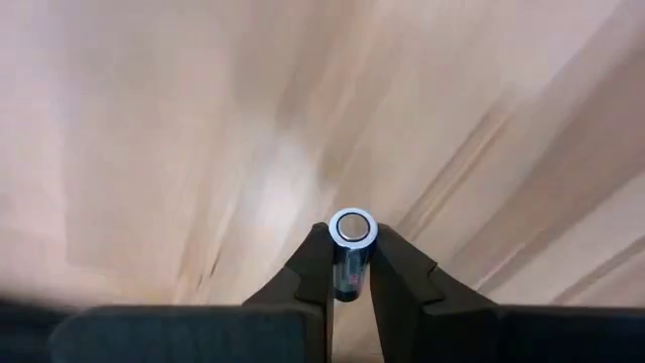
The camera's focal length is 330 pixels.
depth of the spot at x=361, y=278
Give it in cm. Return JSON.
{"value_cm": 9.8}
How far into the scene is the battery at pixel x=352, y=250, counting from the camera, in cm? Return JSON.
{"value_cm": 8.9}
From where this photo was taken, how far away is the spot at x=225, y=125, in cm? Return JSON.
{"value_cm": 10.6}
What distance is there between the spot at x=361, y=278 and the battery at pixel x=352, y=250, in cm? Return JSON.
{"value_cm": 1.4}
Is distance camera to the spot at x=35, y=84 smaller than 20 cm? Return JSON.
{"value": true}
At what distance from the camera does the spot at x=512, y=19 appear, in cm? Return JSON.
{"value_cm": 8.9}
